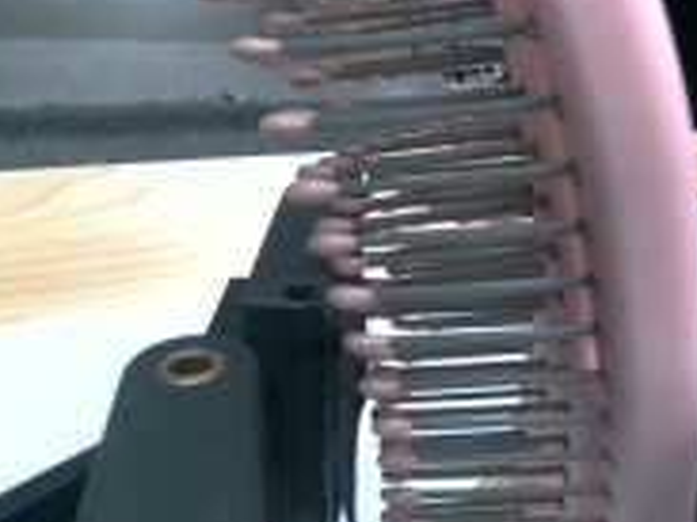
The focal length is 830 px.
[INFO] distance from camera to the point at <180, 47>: 1584 millimetres
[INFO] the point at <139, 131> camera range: 1369 millimetres
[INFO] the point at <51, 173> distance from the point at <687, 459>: 309 millimetres
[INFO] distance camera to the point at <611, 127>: 66 millimetres
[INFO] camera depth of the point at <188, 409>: 69 millimetres
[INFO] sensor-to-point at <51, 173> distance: 339 millimetres
